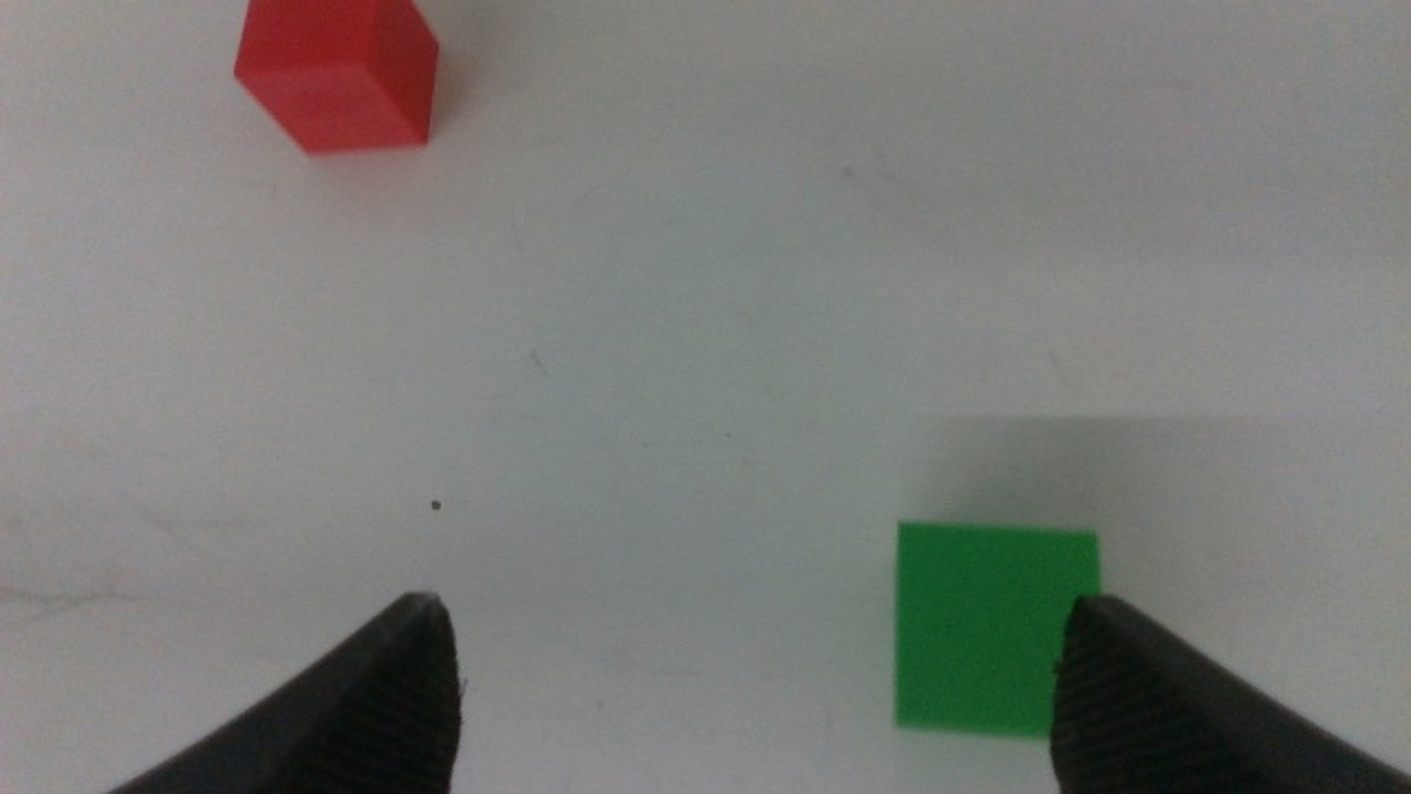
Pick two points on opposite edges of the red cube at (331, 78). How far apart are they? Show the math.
Real size ≈ 7.0 cm
Edges: (237, 78), (435, 78)
Size in pixels = 435 − 237 = 198 px
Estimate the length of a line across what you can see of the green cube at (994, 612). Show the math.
Real size ≈ 5.2 cm
Edges: (989, 735), (999, 526)
Size in pixels = √((999 − 989)² + (735 − 526)²) = 209 px
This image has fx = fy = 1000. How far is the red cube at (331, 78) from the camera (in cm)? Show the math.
Depth = focal length × real size ÷ size in pixels = 1000 × 7.0 ÷ 198 = 35.4 cm
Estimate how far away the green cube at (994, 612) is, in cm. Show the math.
Depth = focal length × real size ÷ size in pixels = 1000 × 5.2 ÷ 209 = 24.9 cm
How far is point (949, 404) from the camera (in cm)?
32.4
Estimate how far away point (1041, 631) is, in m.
0.252
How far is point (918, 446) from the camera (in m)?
0.321
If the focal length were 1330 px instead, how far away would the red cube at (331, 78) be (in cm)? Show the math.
Depth = focal length × real size ÷ size in pixels = 1330 × 7.0 ÷ 198 = 47.0 cm
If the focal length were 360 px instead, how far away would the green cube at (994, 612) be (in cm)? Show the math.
Depth = focal length × real size ÷ size in pixels = 360 × 5.2 ÷ 209 = 9.0 cm
